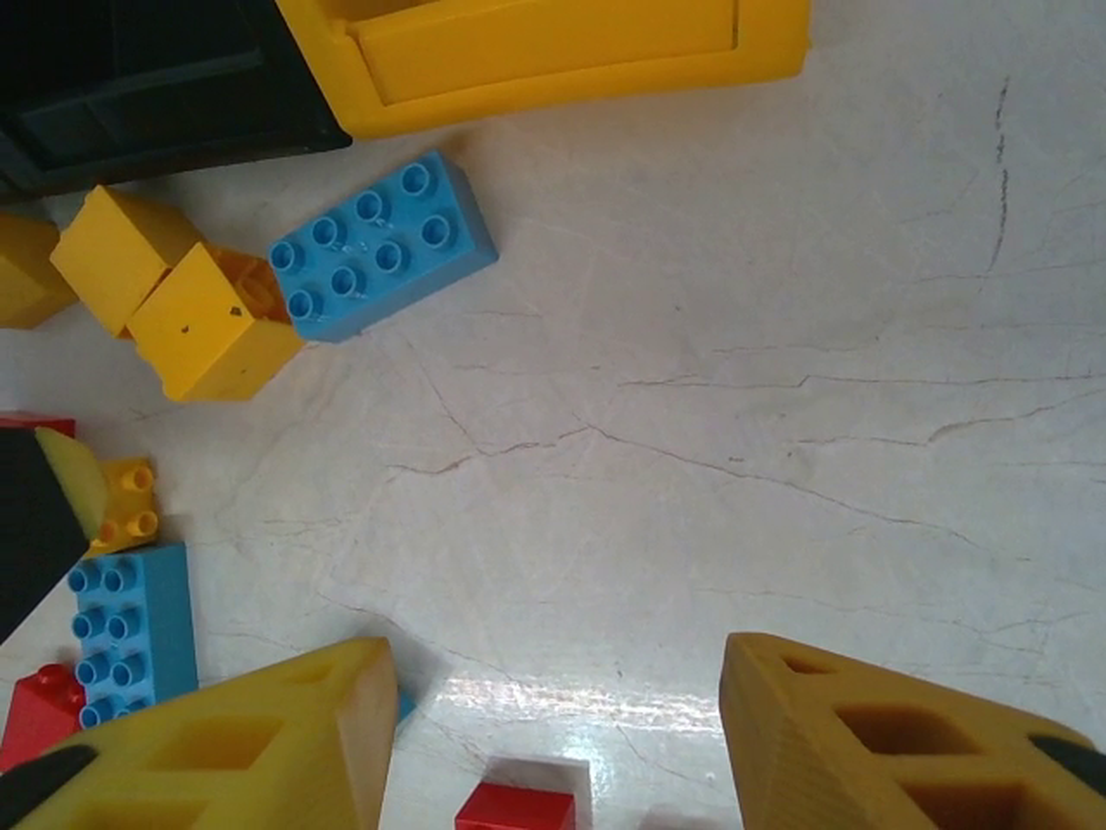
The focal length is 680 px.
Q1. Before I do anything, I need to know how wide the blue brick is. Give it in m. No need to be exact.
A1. roughly 0.03 meters

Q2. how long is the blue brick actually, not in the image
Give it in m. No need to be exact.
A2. 0.06 meters end to end.

